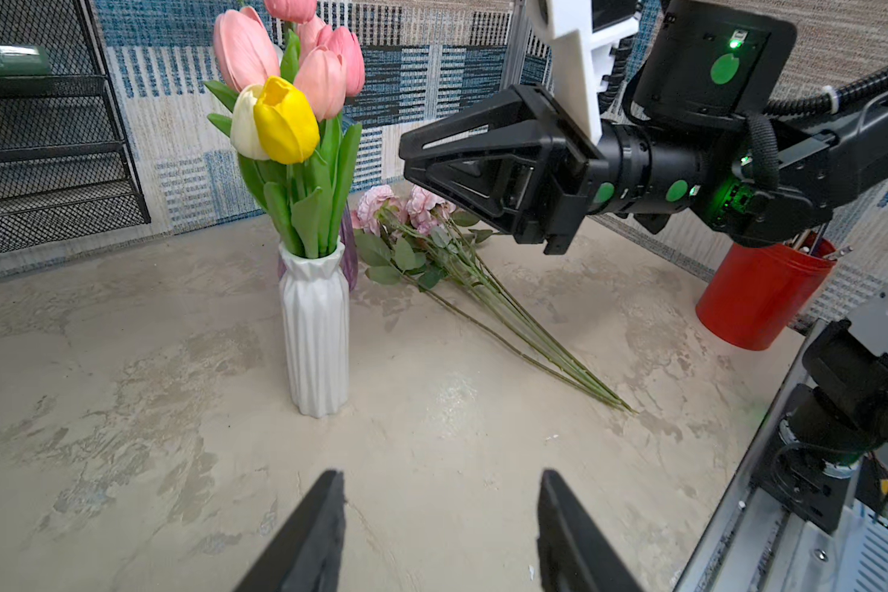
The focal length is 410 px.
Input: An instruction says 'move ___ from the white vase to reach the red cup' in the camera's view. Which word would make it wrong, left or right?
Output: left
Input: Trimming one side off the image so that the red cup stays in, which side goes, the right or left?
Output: left
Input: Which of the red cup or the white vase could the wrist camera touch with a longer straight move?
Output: the red cup
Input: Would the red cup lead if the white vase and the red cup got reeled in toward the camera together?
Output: no
